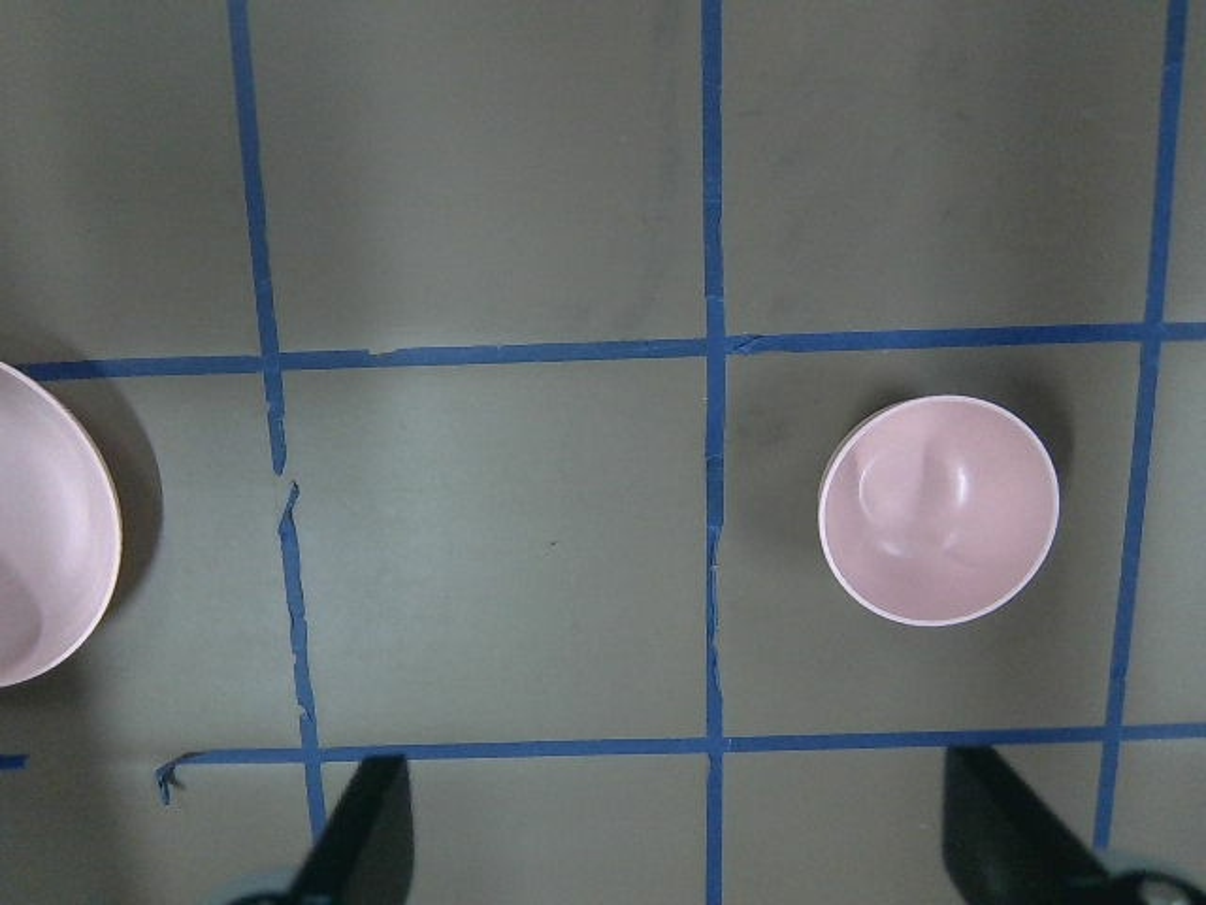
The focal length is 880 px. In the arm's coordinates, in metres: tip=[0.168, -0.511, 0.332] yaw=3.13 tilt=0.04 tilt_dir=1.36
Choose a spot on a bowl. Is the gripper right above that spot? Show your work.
Bowl: at (939, 491)
Going straight down, the gripper lands at: (637, 475)
Offset right in the picture ≈ 0.168 m
Offset up in the picture ≈ -0.013 m
Picture right, in the arm's axes = (cos(yaw), sin(yaw)) = (cos(3.13), sin(3.13)) = (-1.000, 0.012)
Picture up, in the arm's axes = (-sin(yaw), cos(yaw)) = (-0.012, -1.000)
Move = offset right × picture right + offset up × picture up = 0.168 × (-1.000, 0.012) + (-0.013) × (-0.012, -1.000) = (-0.168, 0.015) m
Target = tip + move = (0.168, -0.511) + (-0.168, 0.015) = (0.000, -0.496) m
Length of the move = √((-0.168)² + 0.015²) = 0.169 m
Lined up (within 0.02 m)? 0.169 ≥ 0.02, so no
